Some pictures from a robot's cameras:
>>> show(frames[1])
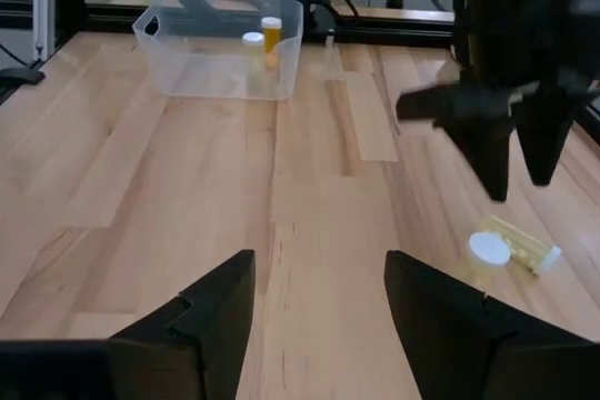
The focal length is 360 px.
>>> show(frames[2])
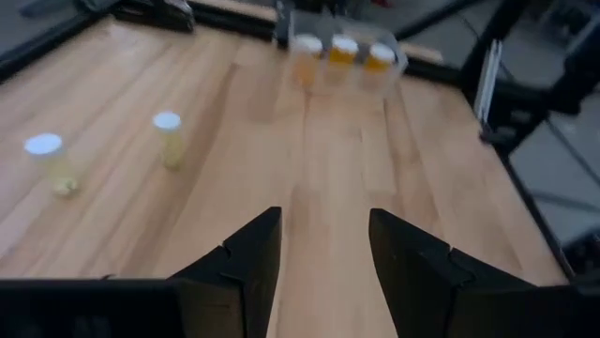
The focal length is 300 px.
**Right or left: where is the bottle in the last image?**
left

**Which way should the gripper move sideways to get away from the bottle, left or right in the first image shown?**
left

